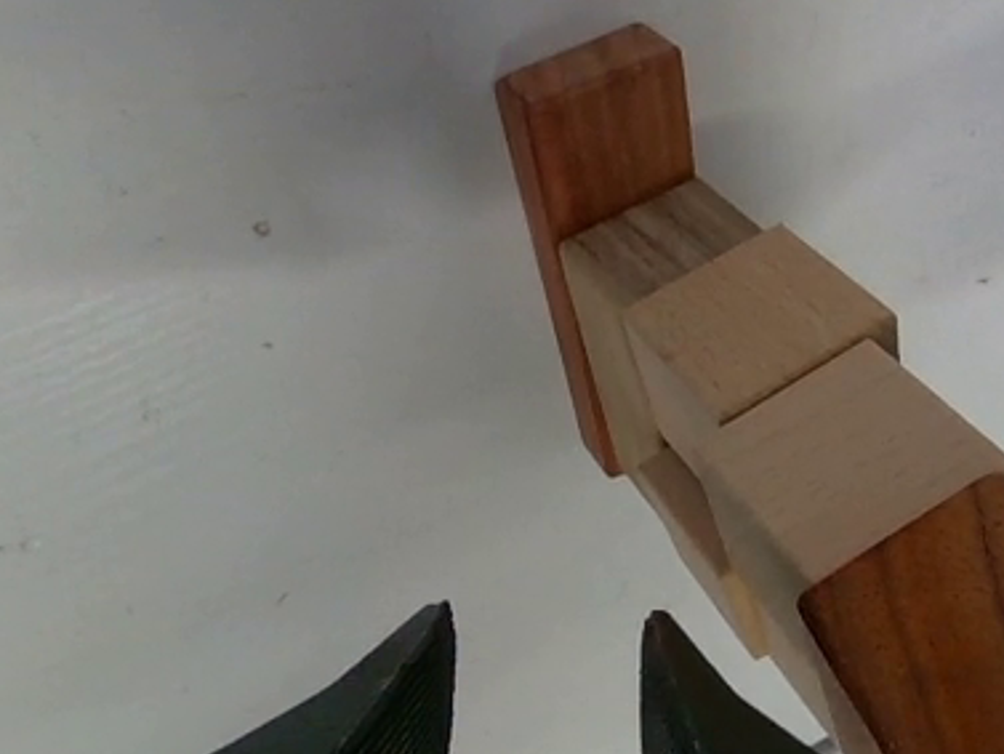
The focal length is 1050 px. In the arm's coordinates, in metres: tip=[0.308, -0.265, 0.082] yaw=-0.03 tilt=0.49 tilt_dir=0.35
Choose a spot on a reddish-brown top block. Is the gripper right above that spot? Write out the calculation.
Reddish-brown top block: at (595, 118)
Spot straight below the gripper: (378, 359)
Gap right in the picture: about 0.038 m
Gap up in the picture: about 0.046 m
Picture right, in the arm's axes = (cos(yaw), sin(yaw)) = (cos(-0.03), sin(-0.03)) = (1.000, -0.030)
Picture up, in the arm's axes = (-sin(yaw), cos(yaw)) = (0.030, 1.000)
Move = gap right * picture right + gap up * picture up = 0.038 * (1.000, -0.030) + 0.046 * (0.030, 1.000) = (0.039, 0.045) m
Goal = tip + move = (0.308, -0.265) + (0.039, 0.045) = (0.347, -0.220) m
Distance to move = sqrt(0.039^2 + 0.045^2) = 0.060 m
Lined up (within 0.02 m)? 0.060 >= 0.02, so no
